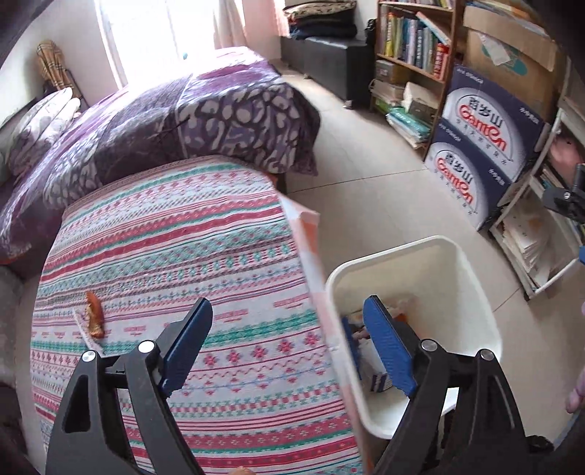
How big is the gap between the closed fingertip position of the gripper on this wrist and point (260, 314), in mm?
124

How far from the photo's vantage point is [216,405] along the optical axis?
0.184 meters

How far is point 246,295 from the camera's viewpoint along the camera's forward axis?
0.254 meters

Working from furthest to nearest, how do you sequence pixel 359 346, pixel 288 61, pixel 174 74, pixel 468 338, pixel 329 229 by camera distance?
1. pixel 288 61
2. pixel 174 74
3. pixel 329 229
4. pixel 359 346
5. pixel 468 338

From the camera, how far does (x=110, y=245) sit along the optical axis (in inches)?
11.98

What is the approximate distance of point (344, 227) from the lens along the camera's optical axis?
0.628 metres

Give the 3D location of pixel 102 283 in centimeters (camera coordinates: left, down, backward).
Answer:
(30.2, 6.8, -27.0)

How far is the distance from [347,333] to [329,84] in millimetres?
1331

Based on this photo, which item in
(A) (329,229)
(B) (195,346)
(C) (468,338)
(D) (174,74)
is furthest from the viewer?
(D) (174,74)

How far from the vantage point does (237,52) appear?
35.81 inches

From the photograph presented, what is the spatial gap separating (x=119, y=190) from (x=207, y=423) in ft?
1.569

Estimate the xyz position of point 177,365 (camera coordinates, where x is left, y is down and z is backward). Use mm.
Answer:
(41, 46, -67)

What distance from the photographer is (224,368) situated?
0.208m

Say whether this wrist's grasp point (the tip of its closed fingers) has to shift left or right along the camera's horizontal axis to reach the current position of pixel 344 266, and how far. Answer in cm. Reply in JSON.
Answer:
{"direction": "right", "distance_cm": 6.8}

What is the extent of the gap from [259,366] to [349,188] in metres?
0.637

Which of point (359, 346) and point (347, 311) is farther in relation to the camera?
point (347, 311)

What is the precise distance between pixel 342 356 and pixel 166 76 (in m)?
1.289

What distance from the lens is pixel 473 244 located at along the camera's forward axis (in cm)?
55.7

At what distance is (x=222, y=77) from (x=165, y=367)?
71.9 centimetres

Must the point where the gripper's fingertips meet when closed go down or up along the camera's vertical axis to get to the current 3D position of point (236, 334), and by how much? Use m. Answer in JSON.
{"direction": "down", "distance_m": 0.067}

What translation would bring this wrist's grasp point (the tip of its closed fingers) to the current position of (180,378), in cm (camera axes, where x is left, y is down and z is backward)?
(4.0, 1.7, 6.4)

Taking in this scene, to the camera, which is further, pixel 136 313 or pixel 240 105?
pixel 240 105

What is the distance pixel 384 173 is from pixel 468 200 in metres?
0.337

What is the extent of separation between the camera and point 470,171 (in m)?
0.544

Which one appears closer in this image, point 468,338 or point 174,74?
point 468,338

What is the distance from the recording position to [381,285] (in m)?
0.340

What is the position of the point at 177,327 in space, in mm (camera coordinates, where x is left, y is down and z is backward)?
(46, 35, -80)
